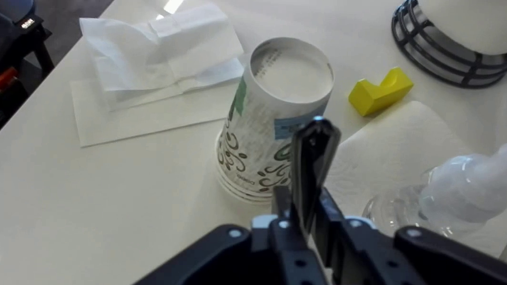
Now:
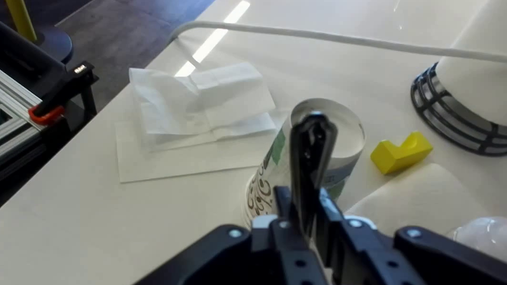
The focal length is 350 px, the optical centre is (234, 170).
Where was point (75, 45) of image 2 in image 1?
[36, 0]
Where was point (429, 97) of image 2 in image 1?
[410, 29]
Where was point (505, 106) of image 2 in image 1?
[489, 33]
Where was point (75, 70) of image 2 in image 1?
[22, 26]
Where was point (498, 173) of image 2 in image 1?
[480, 106]
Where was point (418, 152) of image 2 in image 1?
[398, 90]
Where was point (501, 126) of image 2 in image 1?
[485, 55]
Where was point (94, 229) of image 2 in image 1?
[58, 198]
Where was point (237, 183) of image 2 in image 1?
[207, 138]
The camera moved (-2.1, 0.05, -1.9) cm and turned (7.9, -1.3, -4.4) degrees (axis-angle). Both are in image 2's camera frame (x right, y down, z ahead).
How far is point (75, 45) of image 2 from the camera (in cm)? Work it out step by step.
Same point in image 1: (36, 0)
Lens distortion: small
With the camera's turn undone = (36, 0) rotated by (-7.9, 1.3, 4.4) degrees = (68, 45)
Shift in x = 68 − 75 = -7 px, too small to triangulate
Depth ≈ 173.3 cm
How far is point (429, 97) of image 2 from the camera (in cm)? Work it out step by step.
Same point in image 1: (410, 29)
Lens distortion: small
With the camera's turn undone = (410, 29) rotated by (-7.9, 1.3, 4.4) degrees = (421, 95)
Shift in x = 421 − 429 = -8 px, too small to triangulate
Depth ≈ 48.8 cm
